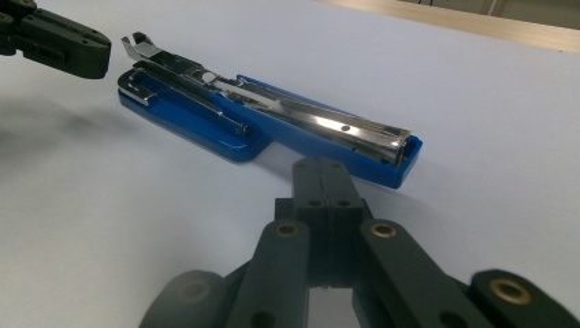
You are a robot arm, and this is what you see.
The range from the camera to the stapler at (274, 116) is 15 cm.
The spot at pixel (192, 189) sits 16 cm from the camera.
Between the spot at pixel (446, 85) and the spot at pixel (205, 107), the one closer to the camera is the spot at pixel (205, 107).
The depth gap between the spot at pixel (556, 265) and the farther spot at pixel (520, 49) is 12 cm.
